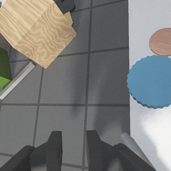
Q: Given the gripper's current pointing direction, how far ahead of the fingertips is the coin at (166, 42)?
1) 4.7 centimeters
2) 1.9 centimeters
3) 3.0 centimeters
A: 3)
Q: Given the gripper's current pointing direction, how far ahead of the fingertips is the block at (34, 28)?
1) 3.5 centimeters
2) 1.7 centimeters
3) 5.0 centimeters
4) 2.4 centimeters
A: 1)
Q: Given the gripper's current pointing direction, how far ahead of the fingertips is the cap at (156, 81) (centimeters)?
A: 0.6 centimeters.
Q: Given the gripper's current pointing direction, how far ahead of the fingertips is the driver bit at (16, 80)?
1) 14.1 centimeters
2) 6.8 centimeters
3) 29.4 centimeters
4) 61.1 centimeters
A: 2)
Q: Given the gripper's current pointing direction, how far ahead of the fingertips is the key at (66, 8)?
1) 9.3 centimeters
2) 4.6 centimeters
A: 1)
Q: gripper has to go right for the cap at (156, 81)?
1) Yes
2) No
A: 1)
